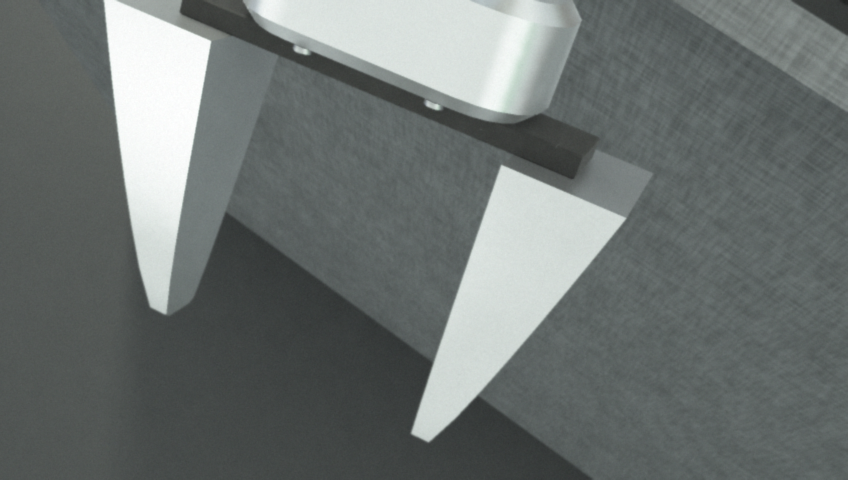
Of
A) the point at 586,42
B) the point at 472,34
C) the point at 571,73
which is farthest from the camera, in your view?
the point at 571,73

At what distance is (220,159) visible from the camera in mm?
295

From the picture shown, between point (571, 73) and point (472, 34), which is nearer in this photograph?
point (472, 34)

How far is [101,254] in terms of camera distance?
3.754ft

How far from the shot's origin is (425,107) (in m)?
0.260

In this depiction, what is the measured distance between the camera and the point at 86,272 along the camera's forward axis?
113.9cm

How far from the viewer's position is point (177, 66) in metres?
0.268

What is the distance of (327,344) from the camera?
44.07 inches

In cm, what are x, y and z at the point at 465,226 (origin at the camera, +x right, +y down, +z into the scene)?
(2.4, -0.8, 64.2)

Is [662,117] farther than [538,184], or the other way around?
[662,117]

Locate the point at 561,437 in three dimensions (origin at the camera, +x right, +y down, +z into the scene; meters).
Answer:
(0.123, 0.177, 1.006)

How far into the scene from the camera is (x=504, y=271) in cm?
25.8

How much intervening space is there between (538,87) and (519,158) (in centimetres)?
1.7

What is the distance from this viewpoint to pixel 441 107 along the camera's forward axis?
253 mm

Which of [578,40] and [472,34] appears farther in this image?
[578,40]

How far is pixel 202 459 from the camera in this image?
1087 mm

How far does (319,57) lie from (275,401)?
87.1 cm

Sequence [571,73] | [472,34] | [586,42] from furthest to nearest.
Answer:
[571,73] > [586,42] > [472,34]

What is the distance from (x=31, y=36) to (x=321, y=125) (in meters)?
0.680

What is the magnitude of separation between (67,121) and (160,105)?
0.968 meters

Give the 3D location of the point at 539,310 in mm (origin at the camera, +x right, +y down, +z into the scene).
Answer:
(27, 16, 258)

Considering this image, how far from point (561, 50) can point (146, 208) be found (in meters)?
0.115

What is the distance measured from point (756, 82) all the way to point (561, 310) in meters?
0.345
